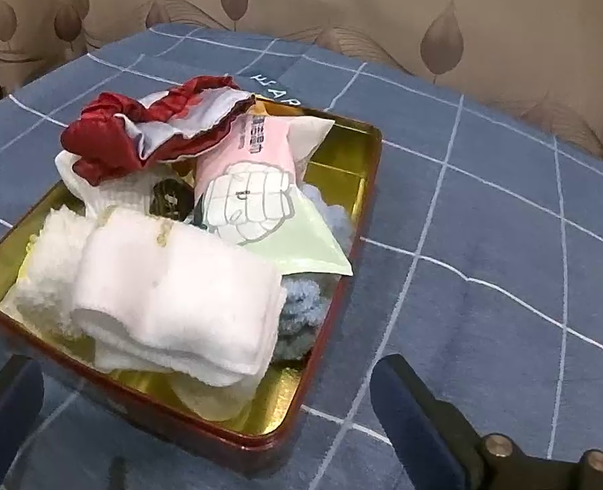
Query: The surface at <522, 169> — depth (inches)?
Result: 14.4
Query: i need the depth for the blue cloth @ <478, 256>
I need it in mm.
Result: 278
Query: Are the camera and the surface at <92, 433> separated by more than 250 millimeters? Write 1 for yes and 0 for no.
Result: 0
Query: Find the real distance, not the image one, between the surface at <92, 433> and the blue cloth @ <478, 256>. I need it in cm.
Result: 26.4
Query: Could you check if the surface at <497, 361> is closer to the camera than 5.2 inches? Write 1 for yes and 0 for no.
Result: 0
